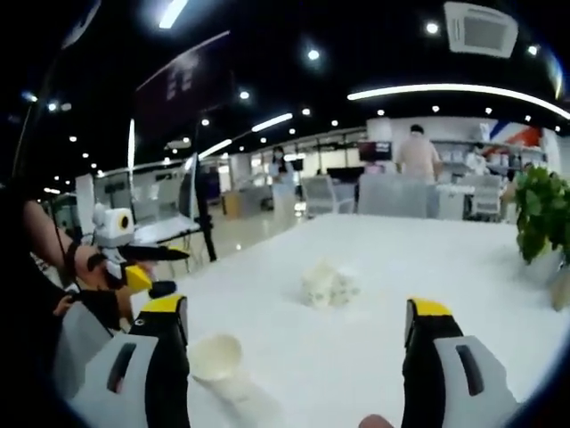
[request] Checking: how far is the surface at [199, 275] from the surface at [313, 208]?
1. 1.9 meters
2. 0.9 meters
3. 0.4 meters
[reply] 1
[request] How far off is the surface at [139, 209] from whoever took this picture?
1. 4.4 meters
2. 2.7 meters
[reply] 1
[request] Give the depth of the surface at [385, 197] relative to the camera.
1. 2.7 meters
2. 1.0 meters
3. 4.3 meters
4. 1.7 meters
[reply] 2
